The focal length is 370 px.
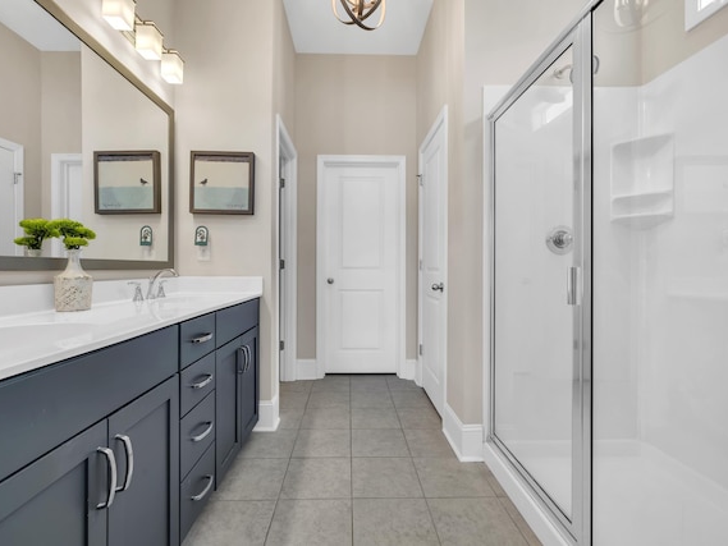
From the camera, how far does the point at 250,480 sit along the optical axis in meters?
1.75

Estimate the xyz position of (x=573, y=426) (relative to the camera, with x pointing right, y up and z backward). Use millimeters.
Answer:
(727, -533, -1296)

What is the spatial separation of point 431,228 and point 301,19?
75.1 inches

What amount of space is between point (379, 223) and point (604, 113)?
2296mm

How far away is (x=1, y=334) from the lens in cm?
101

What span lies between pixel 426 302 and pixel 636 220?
196cm

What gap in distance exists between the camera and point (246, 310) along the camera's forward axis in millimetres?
1993

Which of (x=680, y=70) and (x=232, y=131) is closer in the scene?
(x=680, y=70)

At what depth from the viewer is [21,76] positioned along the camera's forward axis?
48.2 inches

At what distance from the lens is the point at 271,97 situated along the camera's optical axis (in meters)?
2.31

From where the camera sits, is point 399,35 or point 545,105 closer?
point 545,105

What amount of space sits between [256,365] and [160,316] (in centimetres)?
108

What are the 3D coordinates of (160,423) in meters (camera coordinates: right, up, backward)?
(-0.63, -0.46, -1.11)

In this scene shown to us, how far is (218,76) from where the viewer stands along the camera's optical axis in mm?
2296

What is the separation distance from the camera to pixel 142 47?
191 cm

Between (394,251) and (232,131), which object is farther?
(394,251)

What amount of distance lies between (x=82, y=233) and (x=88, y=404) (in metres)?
0.93

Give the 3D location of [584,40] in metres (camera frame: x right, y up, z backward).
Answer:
(0.73, 0.77, -1.24)

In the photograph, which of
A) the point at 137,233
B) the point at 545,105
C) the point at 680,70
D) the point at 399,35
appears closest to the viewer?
the point at 680,70

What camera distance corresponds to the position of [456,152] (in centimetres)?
214

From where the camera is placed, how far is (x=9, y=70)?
3.88 feet

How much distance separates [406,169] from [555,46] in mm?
1962

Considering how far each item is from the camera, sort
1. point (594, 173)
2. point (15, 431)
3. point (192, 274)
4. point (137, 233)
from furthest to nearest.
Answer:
point (192, 274), point (137, 233), point (594, 173), point (15, 431)
